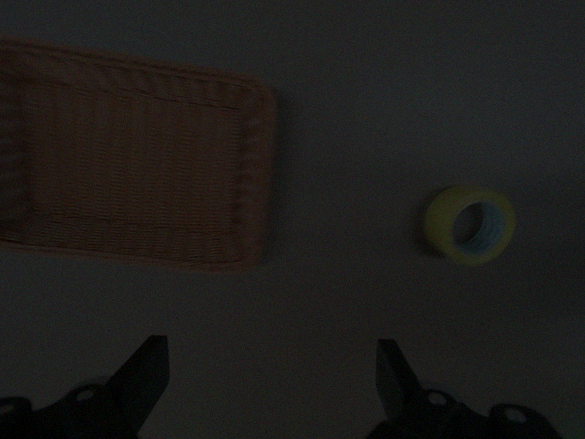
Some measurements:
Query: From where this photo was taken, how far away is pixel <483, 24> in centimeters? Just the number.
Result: 46.3
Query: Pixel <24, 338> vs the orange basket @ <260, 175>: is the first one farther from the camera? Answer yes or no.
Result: Yes.
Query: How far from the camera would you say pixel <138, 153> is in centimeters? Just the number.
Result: 46.8
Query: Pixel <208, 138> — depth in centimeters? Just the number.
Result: 47.1
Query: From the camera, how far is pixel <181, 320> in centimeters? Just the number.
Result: 53.4
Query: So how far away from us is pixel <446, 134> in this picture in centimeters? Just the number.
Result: 49.7
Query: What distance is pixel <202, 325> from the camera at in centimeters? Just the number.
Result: 53.8
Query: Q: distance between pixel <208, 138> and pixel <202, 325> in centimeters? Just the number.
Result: 27.7
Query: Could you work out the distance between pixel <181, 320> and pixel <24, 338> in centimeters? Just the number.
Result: 23.1
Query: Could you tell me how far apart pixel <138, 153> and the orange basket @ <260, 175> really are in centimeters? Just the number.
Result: 17.5
